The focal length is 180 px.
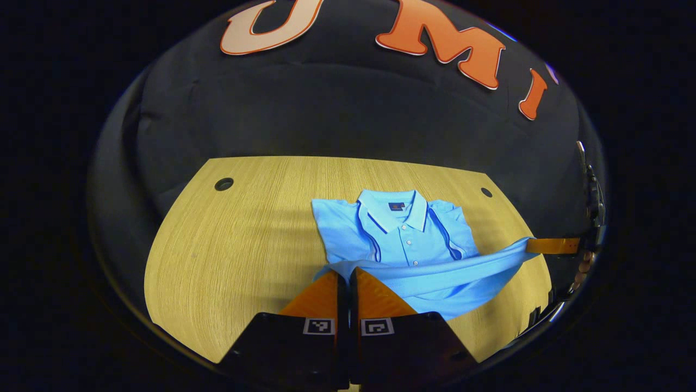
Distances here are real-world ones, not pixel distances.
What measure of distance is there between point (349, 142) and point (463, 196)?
0.40 meters

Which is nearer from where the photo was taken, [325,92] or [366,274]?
[366,274]

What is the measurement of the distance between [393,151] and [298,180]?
0.996 feet

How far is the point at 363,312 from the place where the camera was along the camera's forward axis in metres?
0.08

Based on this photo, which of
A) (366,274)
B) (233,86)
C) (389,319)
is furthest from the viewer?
(233,86)

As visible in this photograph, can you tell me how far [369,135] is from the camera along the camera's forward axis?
0.46m

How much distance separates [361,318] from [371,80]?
18.03 inches

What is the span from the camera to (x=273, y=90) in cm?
31.8

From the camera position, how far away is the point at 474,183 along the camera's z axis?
530 millimetres

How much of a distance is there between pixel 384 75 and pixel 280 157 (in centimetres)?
40.5

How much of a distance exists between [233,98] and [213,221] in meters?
0.36

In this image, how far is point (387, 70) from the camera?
287 mm

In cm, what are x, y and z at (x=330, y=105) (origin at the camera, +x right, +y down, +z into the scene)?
(-4.1, -26.3, 37.3)

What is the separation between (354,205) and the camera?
1.243ft

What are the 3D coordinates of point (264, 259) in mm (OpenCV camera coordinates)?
(-147, 122, 266)

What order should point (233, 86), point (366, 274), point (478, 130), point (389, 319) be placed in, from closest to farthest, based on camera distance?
point (389, 319) < point (366, 274) < point (233, 86) < point (478, 130)

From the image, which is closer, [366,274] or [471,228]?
[366,274]

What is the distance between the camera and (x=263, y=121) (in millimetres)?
391

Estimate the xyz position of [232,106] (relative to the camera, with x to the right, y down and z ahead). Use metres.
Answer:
(-0.313, -0.287, 0.331)

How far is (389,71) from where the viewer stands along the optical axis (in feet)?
0.94

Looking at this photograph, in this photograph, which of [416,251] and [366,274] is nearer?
[366,274]

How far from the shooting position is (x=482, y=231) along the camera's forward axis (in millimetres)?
355

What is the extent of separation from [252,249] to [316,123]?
37.3cm
